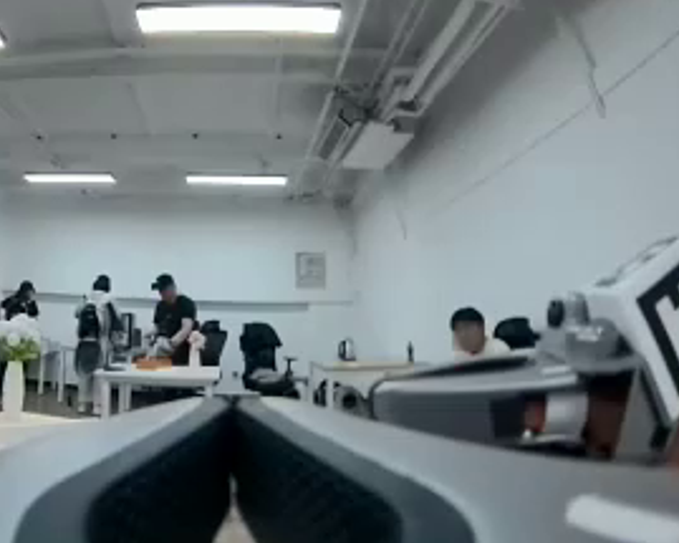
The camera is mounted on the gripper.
Query: Camera-wise, the surface at (228,231) or the surface at (329,79), which is closer?
(A) the surface at (228,231)
(B) the surface at (329,79)
Result: B
Query: distance camera the surface at (36,71)
(A) 4.85 meters
(B) 1.28 meters
(C) 9.44 meters
(D) 2.49 meters
Result: D
Query: Between the surface at (304,375) and the surface at (233,435), which is nearer the lens?
(A) the surface at (304,375)
(B) the surface at (233,435)
Result: B
Query: Tell me the distance from the camera to the surface at (278,337).
(A) 7.35 meters
(B) 10.90 meters
(C) 3.34 meters
(D) 4.95 meters
Result: D
Query: Are the camera and the surface at (236,271) more than 4 meters apart?
(A) No
(B) Yes
Result: B
